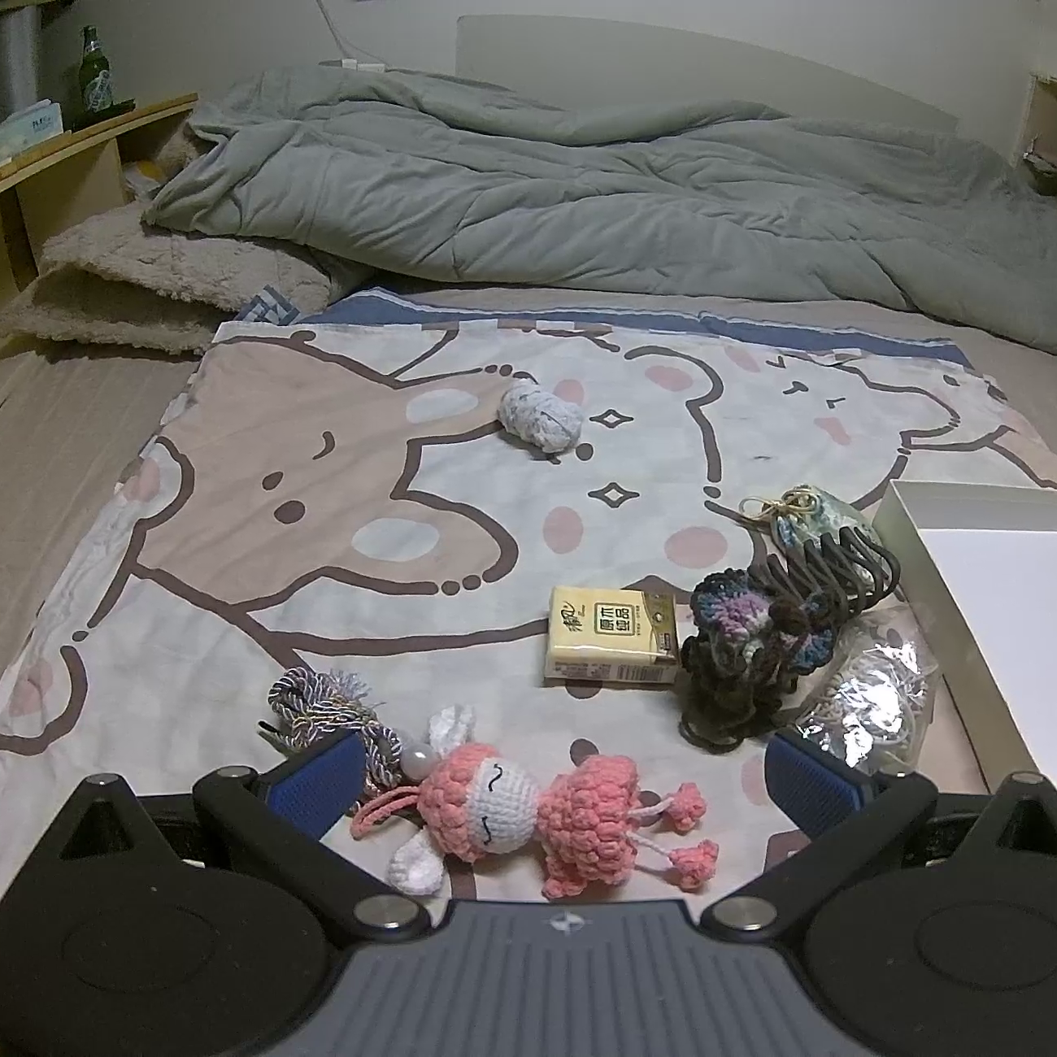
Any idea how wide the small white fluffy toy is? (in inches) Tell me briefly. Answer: 1.7 inches wide.
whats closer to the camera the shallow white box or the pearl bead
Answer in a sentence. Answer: The nearer one is the pearl bead.
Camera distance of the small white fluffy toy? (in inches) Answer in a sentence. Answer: It's 18.4 inches away.
